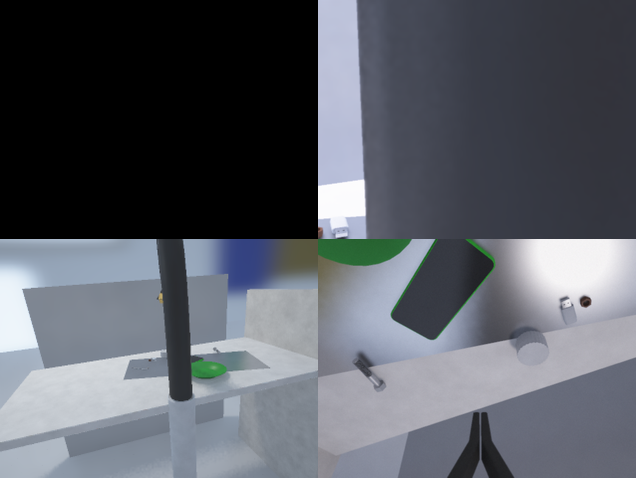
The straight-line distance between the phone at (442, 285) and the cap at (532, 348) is 15.5 cm.
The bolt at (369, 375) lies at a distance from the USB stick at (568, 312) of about 33.7 cm.
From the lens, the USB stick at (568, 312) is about 34.9 cm away.
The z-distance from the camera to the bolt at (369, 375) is 43.4 cm.
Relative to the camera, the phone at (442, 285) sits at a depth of 32.4 cm.
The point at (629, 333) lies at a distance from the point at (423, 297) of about 31.0 cm.
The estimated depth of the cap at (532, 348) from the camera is 36.9 cm.
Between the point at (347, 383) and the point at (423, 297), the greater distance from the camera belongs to the point at (347, 383).
